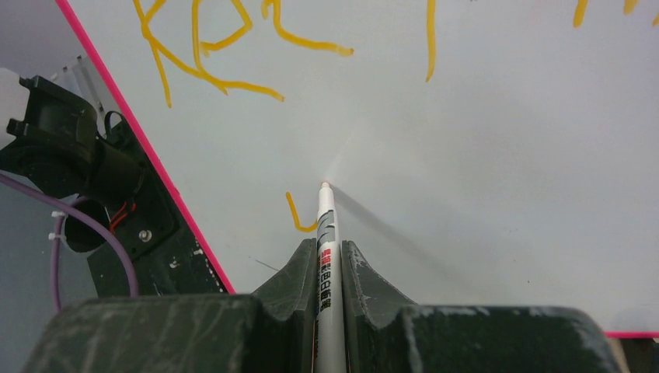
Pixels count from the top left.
[request] How far is point column 172, row 86 from where the picture was taken?
[reply] 7.1 inches
[request] Of the two, point column 216, row 158 and point column 28, row 19, which one is farther back?
[reply] point column 28, row 19
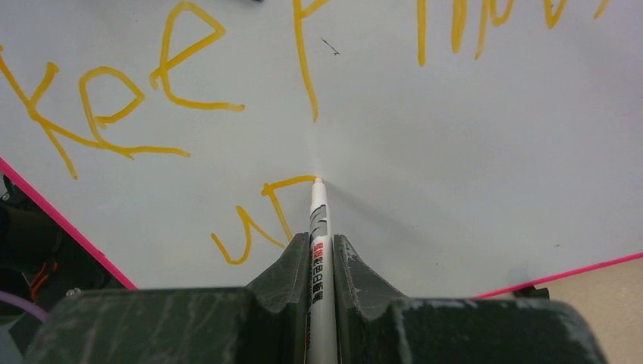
[request] How far is point column 497, row 220 from where the picture was taken?
[reply] 9.3 inches
[request] Of the two, point column 619, row 87 and point column 267, row 21, which one is farther back?
[reply] point column 619, row 87
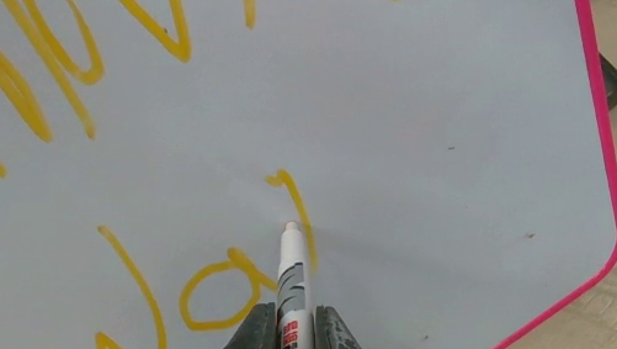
[request] How far is point column 601, row 292 from where the picture was taken?
[reply] 11.4 inches
[request] Of the two, point column 285, row 90 and point column 540, row 52, which one is farther back?
[reply] point column 540, row 52
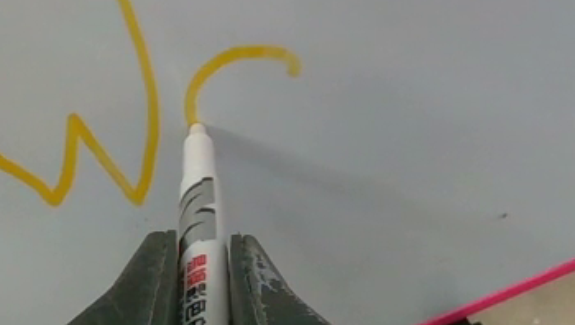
[request] How far is point column 105, row 56 from where the picture was taken?
[reply] 6.9 inches
[request] Of the two, point column 91, row 289 and point column 270, row 36, which one is farther back?
[reply] point column 91, row 289
